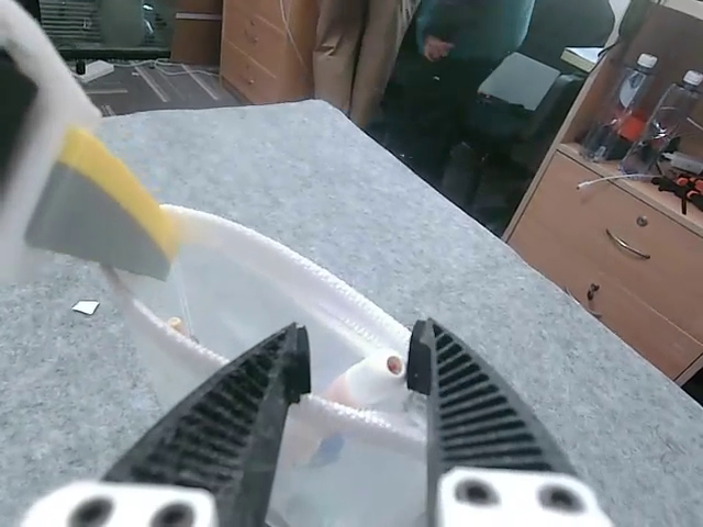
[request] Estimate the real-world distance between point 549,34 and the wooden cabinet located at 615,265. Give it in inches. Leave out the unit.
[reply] 30.6
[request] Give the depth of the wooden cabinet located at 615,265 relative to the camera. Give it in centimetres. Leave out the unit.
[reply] 108.2
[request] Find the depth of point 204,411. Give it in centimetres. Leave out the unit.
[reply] 9.4
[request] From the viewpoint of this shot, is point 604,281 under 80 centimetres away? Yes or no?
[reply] No
